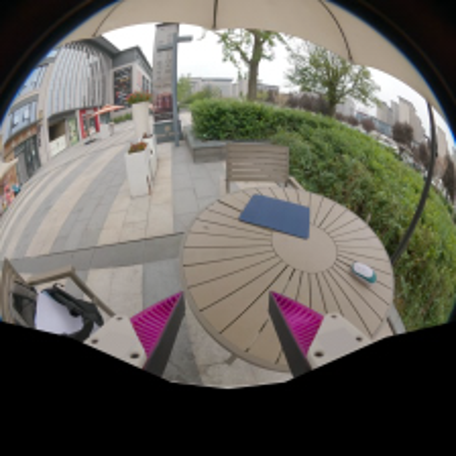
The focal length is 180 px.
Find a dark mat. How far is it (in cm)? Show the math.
Position in the image: (275, 214)
Edges: (244, 205), (307, 223)
Size in the image = √((307 - 244)² + (223 - 205)²) = 66 px
True size ≈ 25.6 cm
Distance = focal length · true size / size in the image = 180 · 25.6 / 66 = 69.8 cm
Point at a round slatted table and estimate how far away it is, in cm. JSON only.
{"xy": [245, 275], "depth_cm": 45.4}
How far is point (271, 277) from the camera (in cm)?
45.0
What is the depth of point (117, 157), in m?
3.68
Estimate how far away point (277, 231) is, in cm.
59.7
